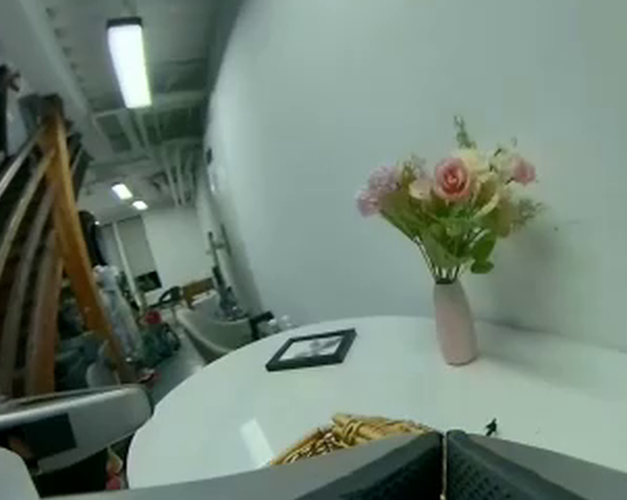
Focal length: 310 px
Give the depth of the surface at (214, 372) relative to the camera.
69.1 centimetres.

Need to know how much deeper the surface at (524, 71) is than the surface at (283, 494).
27.5 centimetres.

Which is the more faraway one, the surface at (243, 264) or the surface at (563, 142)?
The surface at (243, 264).

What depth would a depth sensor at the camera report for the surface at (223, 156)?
254.0 centimetres.

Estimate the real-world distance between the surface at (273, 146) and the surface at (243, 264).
163.4 centimetres.

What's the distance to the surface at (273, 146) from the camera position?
136.4 centimetres.

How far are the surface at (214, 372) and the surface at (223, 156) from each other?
214.2 centimetres.

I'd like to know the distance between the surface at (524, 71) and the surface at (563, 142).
11.9 centimetres.

